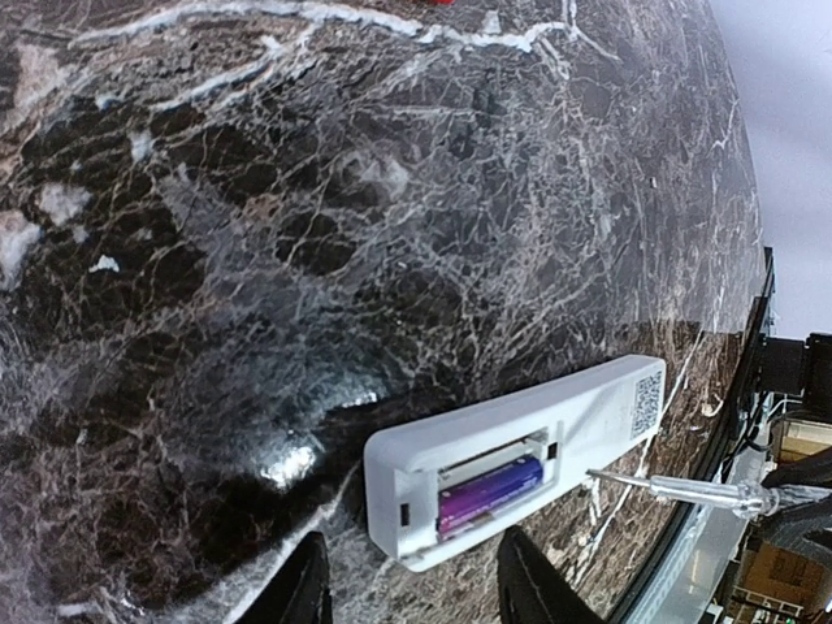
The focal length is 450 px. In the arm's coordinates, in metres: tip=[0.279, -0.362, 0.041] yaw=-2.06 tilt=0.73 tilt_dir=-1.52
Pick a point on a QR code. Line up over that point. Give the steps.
QR code: at (648, 389)
Spot straight below the gripper: (391, 533)
Offset right in the picture ≈ 0.127 m
Offset up in the picture ≈ 0.014 m
Picture right, in the arm's axes = (cos(yaw), sin(yaw)) = (cos(-2.06), sin(-2.06)) = (-0.470, -0.883)
Picture up, in the arm's axes = (-sin(yaw), cos(yaw)) = (0.883, -0.470)
Move = offset right × picture right + offset up × picture up = 0.127 × (-0.470, -0.883) + 0.014 × (0.883, -0.470) = (-0.047, -0.119) m
Goal = tip + move = (0.279, -0.362) + (-0.047, -0.119) = (0.232, -0.481) m
Length of the move = √((-0.047)² + (-0.119)²) = 0.128 m
Lined up before the move (within 0.02 m)? 0.128 ≥ 0.02, so no
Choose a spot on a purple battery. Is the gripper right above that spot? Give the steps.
Purple battery: at (475, 497)
Spot straight below the gripper: (391, 533)
Offset right in the picture ≈ 0.025 m
Offset up in the picture ≈ 0.003 m
Picture right, in the arm's axes = (cos(yaw), sin(yaw)) = (cos(-2.06), sin(-2.06)) = (-0.470, -0.883)
Picture up, in the arm's axes = (-sin(yaw), cos(yaw)) = (0.883, -0.470)
Move = offset right × picture right + offset up × picture up = 0.025 × (-0.470, -0.883) + 0.003 × (0.883, -0.470) = (-0.009, -0.023) m
Goal = tip + move = (0.279, -0.362) + (-0.009, -0.023) = (0.270, -0.385) m
Length of the move = √((-0.009)² + (-0.023)²) = 0.025 m
Lined up (within 0.02 m)? 0.025 ≥ 0.02, so no
